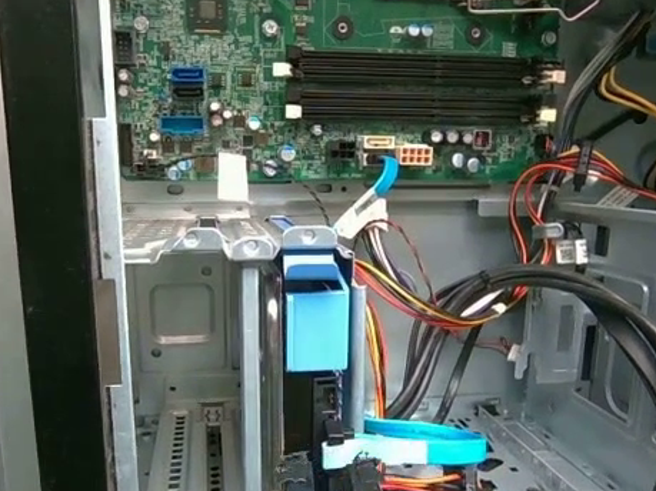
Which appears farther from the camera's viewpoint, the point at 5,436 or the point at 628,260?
the point at 5,436

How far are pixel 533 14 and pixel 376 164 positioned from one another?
0.396 ft

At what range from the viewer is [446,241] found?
35.3cm

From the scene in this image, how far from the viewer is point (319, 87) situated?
305 mm

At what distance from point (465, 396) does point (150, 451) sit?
0.663 ft

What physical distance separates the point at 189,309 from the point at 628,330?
0.740 feet

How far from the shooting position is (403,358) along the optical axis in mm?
353

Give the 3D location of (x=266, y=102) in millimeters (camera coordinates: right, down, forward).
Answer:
(-33, -76, 304)

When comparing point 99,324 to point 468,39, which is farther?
point 468,39

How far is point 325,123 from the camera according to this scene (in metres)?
0.31

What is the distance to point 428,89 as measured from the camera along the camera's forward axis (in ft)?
1.05

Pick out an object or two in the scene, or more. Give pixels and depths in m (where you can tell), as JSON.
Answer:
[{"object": "disk", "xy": [315, 317], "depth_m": 0.182}, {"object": "blue flat cable", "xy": [422, 441]}]

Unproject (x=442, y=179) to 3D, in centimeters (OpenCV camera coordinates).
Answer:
(6.5, -3.8, 33.4)

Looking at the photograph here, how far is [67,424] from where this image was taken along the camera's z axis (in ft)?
0.50

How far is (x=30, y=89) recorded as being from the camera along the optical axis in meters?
0.14

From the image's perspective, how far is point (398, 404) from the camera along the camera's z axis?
0.29m

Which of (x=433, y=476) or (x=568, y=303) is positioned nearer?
(x=433, y=476)

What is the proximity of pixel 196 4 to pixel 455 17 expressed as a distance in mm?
140
